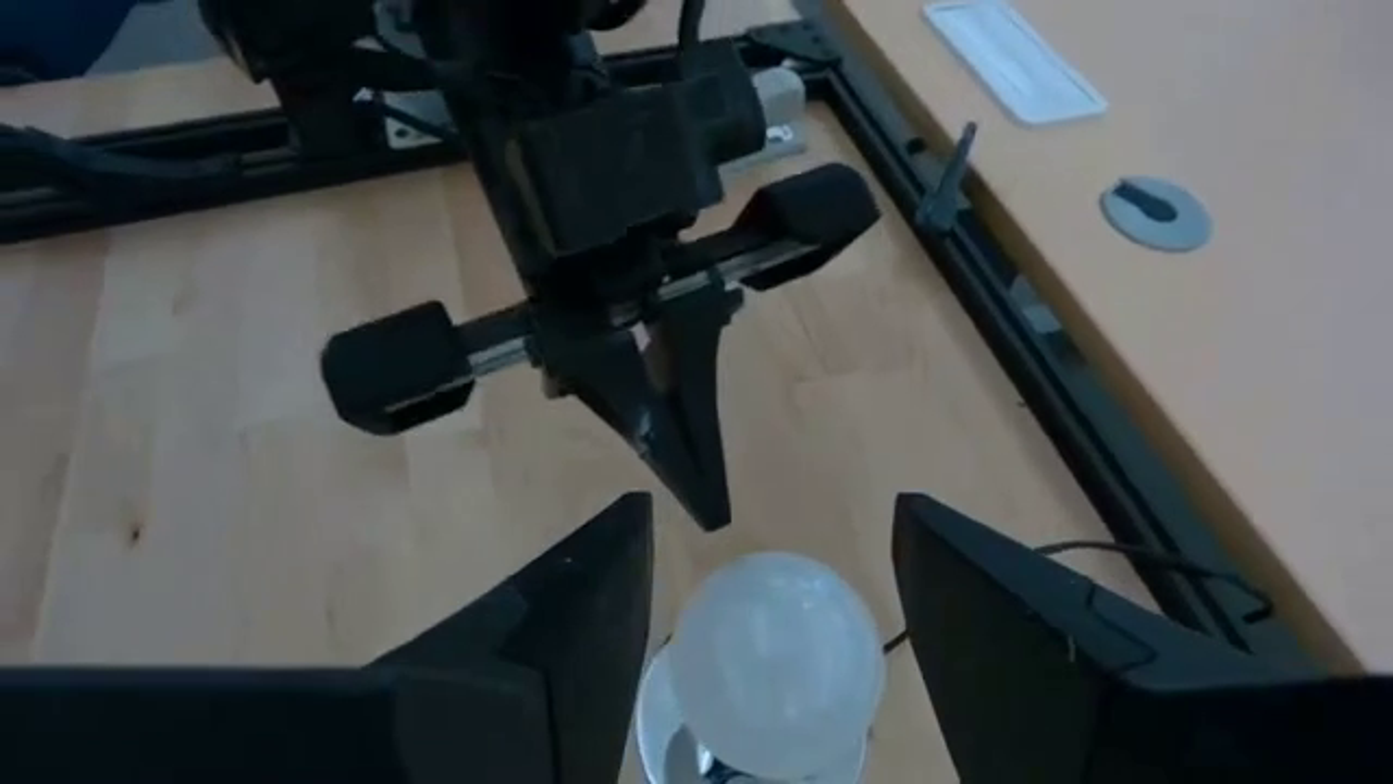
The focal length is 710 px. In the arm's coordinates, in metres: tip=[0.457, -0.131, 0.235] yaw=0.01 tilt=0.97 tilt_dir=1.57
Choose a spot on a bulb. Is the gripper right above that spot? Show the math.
Bulb: at (775, 641)
Where the gripper would land: (740, 670)
Gap right in the picture ≈ 0.010 m
Gap up in the picture ≈ 0.008 m
Picture right, in the arm's axes = (cos(yaw), sin(yaw)) = (cos(0.01), sin(0.01)) = (1.000, 0.010)
Picture up, in the arm's axes = (-sin(yaw), cos(yaw)) = (-0.010, 1.000)
Move = gap right × picture right + gap up × picture up = 0.010 × (1.000, 0.010) + 0.008 × (-0.010, 1.000) = (0.010, 0.008) m
Target = tip + move = (0.457, -0.131) + (0.010, 0.008) = (0.467, -0.123) m
Distance to move = √(0.010² + 0.008²) = 0.013 m
Lined up (within 0.02 m)? 0.013 < 0.02, so yes
